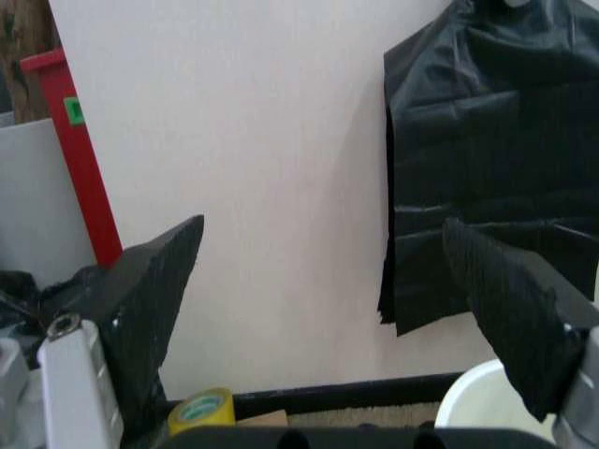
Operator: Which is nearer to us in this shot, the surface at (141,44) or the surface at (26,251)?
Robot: the surface at (141,44)
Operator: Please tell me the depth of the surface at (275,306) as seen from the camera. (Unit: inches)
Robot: roughly 22.6 inches
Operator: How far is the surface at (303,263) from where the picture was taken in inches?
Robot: roughly 21.5 inches
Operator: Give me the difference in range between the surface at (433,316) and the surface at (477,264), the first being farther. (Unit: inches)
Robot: roughly 13.4 inches
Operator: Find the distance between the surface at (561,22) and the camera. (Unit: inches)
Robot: roughly 14.2 inches
